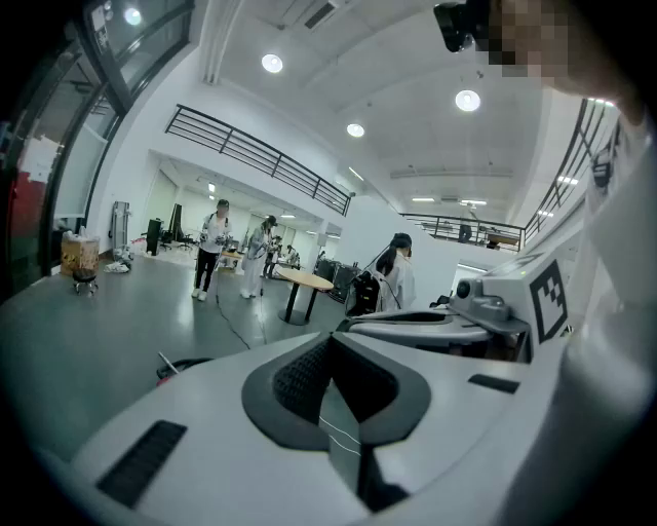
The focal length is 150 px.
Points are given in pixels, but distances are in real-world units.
How far off is the point at <421, 156> from the point at <263, 295>? ~7.51 m.
How far is the point at <344, 214> from me, looking through this camera? ~6.09 m.
Find the distance between the point at <454, 231> and the camera. ~5.00 m.
farther from camera: the point at <346, 268> or the point at <263, 295>? The point at <346, 268>.
Out of the point at <421, 156> and the point at <435, 292>, which is closer in? The point at <435, 292>.
Where along the depth axis is the point at <301, 316>, counting from the camera? ~2.77 m.
Give me the direct distance from the point at <301, 316> to the point at <346, 268>. ~2.26 m.
how far apart the point at <344, 214> and the point at <435, 292> ~4.30 m.
